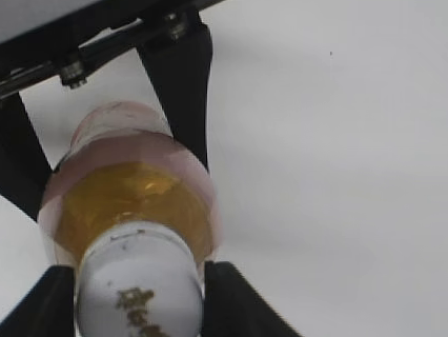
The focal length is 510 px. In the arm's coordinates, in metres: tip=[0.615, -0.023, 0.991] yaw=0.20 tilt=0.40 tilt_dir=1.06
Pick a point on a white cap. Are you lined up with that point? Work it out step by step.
White cap: pixel (140, 310)
Spot straight below the gripper: (142, 301)
Offset right in the picture ≈ -0.003 m
Offset up in the picture ≈ 0.001 m
Picture right, in the arm's axes = (cos(yaw), sin(yaw)) = (cos(0.20), sin(0.20)) = (0.980, 0.199)
Picture up, in the arm's axes = (-sin(yaw), cos(yaw)) = (-0.199, 0.980)
Move = offset right × picture right + offset up × picture up = -0.003 × (0.980, 0.199) + 0.001 × (-0.199, 0.980) = (-0.003, 0.000) m
Goal = tip + move = (0.615, -0.023) + (-0.003, 0.000) = (0.612, -0.023) m
Distance to move = √((-0.003)² + 0.000²) = 0.003 m
Lined up (within 0.02 m)? 0.003 < 0.02, so yes
